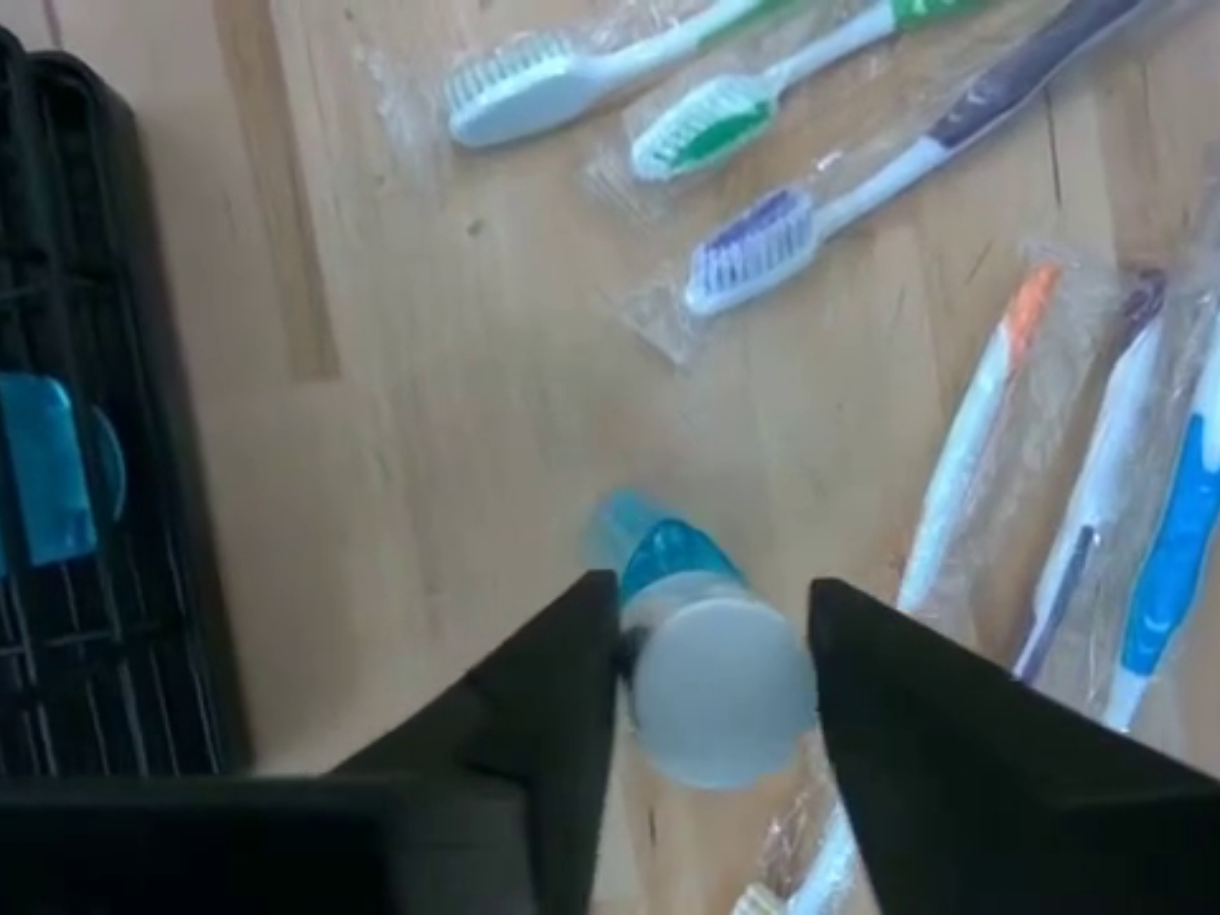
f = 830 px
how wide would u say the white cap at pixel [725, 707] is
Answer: 2.1 cm
